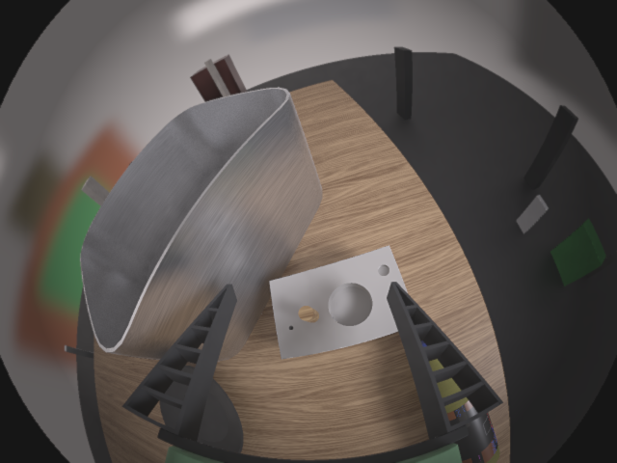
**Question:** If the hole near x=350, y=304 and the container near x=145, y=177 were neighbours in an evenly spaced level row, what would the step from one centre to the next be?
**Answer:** 23 cm

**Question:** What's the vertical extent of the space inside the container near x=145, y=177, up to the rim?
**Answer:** 15 cm

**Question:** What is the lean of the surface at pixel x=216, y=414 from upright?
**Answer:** 90°

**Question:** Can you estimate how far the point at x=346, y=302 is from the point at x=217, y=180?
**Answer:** 15 cm

